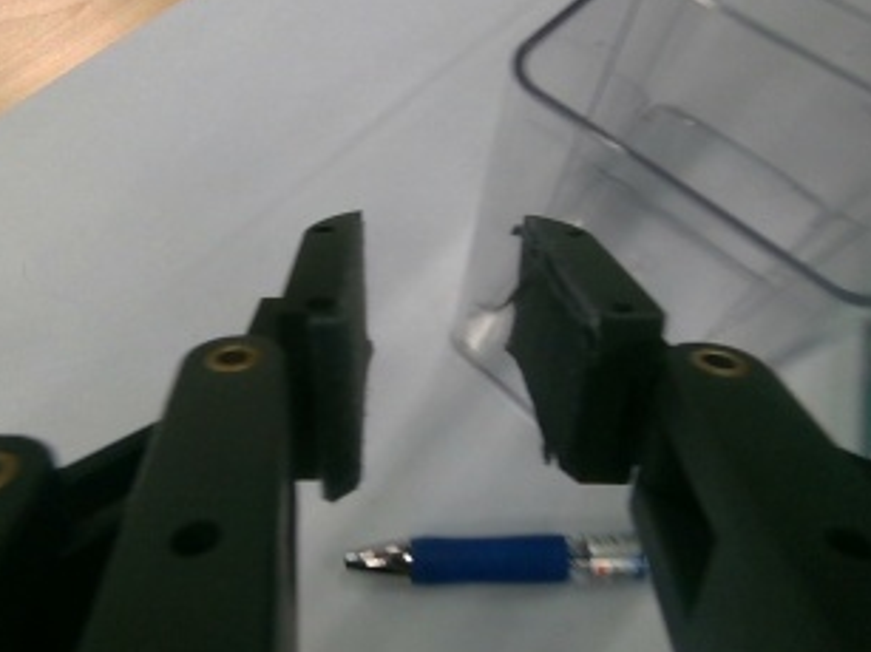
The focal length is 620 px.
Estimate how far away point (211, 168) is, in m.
0.21
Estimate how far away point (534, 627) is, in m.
0.15
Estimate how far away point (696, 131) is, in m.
0.21
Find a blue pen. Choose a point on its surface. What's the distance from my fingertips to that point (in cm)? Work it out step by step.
Where the fingertips would meet: at (427, 299), depth: about 10.8 cm
Blue pen: at (534, 559), depth: about 14.7 cm
Ahead = object depth - fingertip depth = 14.7 - 10.8 = 3.9 cm
Right of the fingertips: about 2.7 cm
Down from the fingertips: about 6.1 cm
Distance = sqrt(ahead^2 + right^2 + down^2) = sqrt(3.9^2 + 2.7^2 + 6.1^2) = 7.7 cm
